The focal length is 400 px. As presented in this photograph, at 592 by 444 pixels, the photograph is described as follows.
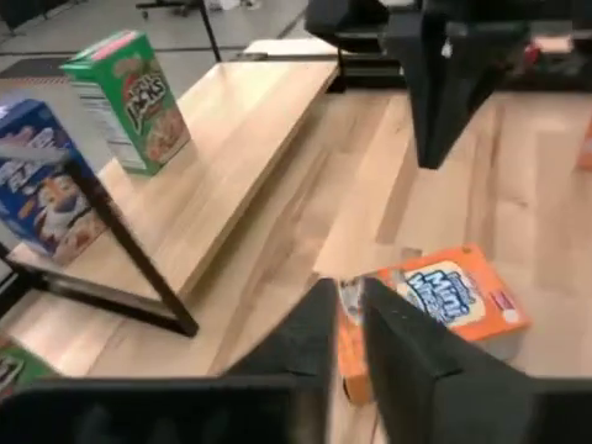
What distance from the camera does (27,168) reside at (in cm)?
30.7

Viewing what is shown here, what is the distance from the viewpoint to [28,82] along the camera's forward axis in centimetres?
335.3

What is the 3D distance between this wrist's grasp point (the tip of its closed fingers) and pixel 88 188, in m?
0.171

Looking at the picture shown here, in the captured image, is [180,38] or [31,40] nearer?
[180,38]

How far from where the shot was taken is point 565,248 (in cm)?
31.3

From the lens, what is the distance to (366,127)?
49.3cm

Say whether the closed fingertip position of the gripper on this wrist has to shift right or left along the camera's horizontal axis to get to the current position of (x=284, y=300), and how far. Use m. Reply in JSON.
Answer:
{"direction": "left", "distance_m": 0.024}

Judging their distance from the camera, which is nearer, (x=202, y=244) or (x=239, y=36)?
(x=202, y=244)

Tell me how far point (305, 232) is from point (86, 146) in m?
2.452

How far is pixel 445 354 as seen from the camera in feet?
0.209

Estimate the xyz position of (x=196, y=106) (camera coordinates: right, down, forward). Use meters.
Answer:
(-0.128, -0.149, 0.524)

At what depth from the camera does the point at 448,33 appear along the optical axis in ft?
0.691

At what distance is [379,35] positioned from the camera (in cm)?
25.5

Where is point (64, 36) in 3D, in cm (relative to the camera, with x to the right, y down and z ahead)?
(-232.9, -187.3, 410.4)

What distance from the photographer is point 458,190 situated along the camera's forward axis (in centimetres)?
38.5

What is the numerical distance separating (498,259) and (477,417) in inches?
12.28

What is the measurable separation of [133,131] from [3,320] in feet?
0.710

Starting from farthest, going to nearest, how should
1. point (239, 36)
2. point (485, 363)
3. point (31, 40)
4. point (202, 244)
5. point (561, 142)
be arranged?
point (31, 40) > point (239, 36) > point (561, 142) > point (202, 244) > point (485, 363)

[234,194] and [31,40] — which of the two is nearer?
[234,194]

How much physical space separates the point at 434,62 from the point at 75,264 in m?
0.324

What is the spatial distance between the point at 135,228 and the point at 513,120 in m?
0.421

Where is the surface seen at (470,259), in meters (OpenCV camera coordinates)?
(0.122, 0.026, 0.273)

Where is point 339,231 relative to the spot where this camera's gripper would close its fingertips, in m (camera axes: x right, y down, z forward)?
(0.027, -0.011, 0.270)

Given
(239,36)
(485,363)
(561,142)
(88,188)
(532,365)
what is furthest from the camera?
(239,36)

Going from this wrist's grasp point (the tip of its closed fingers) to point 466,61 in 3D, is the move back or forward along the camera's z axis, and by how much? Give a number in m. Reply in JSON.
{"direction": "forward", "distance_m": 0.098}

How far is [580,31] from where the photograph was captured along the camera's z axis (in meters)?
0.175

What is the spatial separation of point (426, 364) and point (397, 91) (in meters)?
0.531
